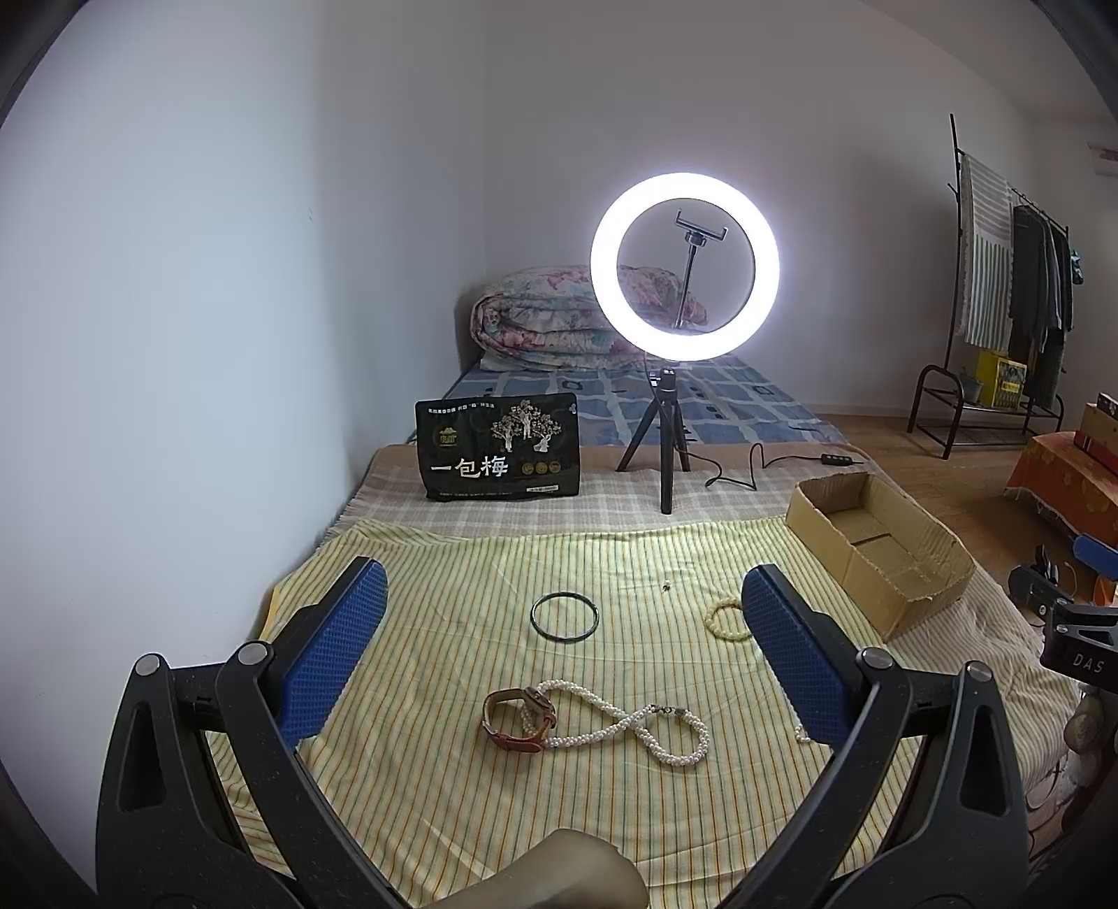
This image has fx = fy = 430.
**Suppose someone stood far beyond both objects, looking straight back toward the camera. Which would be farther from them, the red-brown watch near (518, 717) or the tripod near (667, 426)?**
The red-brown watch

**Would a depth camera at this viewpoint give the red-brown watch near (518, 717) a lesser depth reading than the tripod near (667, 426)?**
Yes

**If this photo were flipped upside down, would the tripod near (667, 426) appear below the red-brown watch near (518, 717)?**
Yes

